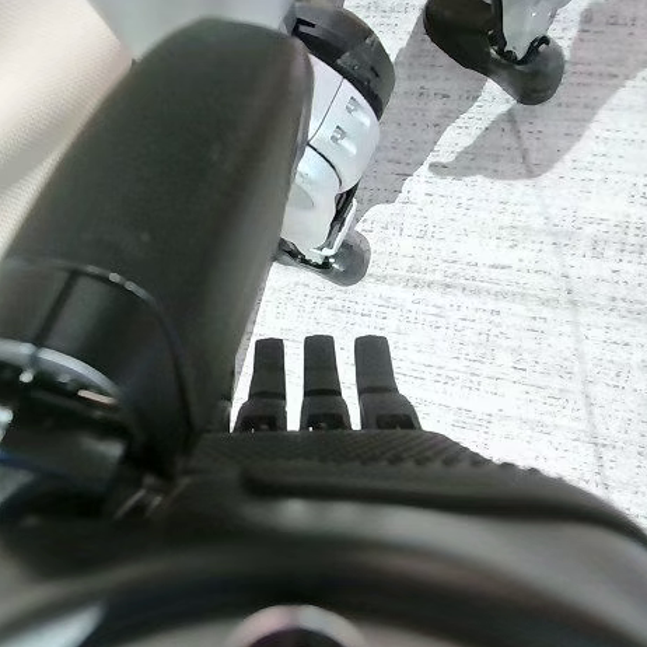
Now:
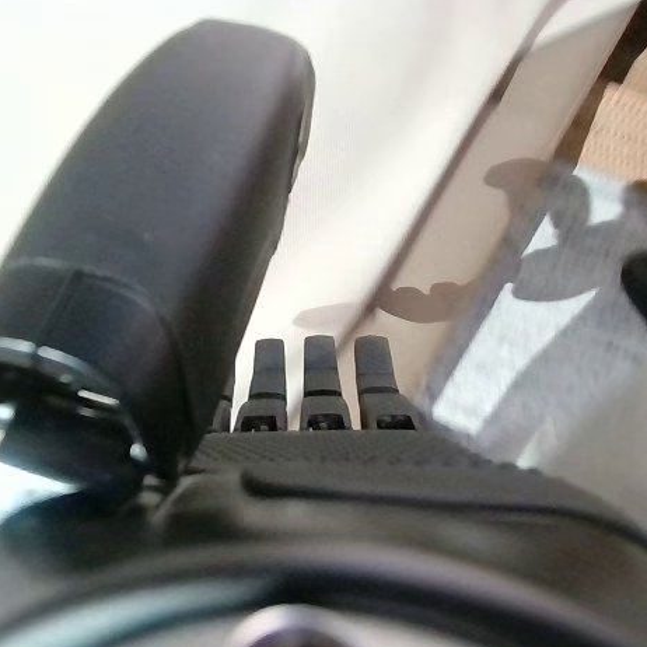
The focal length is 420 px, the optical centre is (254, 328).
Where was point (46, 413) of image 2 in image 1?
on the gripper
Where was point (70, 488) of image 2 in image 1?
moved
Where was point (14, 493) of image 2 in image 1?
moved
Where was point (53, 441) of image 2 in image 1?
on the gripper
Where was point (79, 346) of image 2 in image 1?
on the gripper
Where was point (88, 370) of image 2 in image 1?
on the gripper
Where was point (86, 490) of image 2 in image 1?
on the gripper
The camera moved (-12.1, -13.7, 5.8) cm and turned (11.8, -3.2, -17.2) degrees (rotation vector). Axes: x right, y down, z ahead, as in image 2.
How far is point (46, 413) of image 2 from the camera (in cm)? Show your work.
In image 1: it moves with the camera, so can't triangulate
Estimated depth ≈ 5.8 cm
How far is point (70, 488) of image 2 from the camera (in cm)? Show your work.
In image 1: it moved, so can't triangulate
Estimated depth ≈ 5.4 cm
